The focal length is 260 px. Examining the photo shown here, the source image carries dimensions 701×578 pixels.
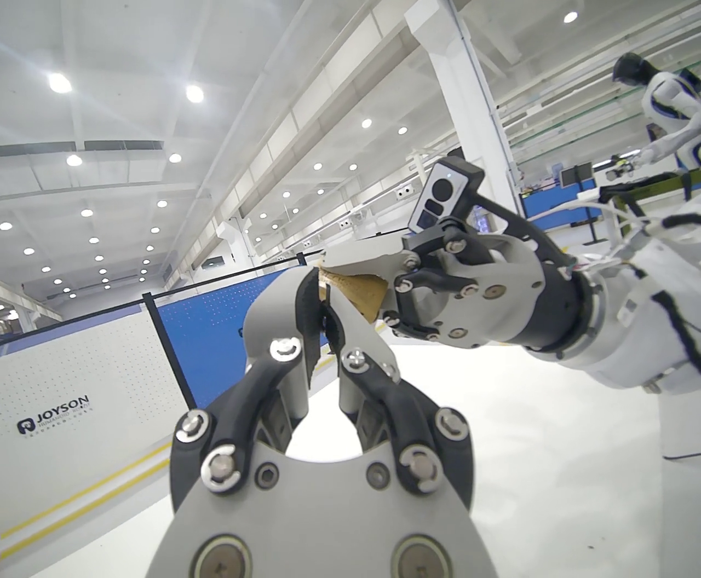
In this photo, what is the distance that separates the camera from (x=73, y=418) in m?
1.54

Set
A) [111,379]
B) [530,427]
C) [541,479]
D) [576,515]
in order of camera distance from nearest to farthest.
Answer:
[576,515] → [541,479] → [530,427] → [111,379]

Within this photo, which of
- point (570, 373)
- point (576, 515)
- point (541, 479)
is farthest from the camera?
point (570, 373)

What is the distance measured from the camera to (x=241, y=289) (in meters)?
2.38

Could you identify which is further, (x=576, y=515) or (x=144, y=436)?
(x=144, y=436)

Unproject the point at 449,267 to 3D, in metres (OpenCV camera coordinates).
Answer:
(0.064, -0.013, 0.140)

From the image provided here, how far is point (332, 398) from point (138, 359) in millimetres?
1832

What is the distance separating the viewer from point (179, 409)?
192.9cm

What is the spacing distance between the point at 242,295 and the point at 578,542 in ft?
7.93

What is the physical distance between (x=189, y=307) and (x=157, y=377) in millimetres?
559

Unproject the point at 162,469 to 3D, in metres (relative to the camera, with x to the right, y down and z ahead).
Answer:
(-1.099, 1.152, 1.620)

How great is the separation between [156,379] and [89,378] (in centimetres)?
40.1

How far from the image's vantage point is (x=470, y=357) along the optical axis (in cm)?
57.5

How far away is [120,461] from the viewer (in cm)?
166.1

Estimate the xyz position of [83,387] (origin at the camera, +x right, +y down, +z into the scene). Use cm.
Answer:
(-160.8, 61.7, 159.5)

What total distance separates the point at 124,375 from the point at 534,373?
225.3cm

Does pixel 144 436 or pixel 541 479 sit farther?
pixel 144 436

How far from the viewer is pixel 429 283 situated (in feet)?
0.47

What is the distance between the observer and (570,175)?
3.25m

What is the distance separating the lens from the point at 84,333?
1.63 m

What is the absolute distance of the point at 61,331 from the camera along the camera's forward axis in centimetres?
155.3

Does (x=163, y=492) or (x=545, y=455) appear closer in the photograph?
(x=545, y=455)

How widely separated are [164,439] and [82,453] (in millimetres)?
484
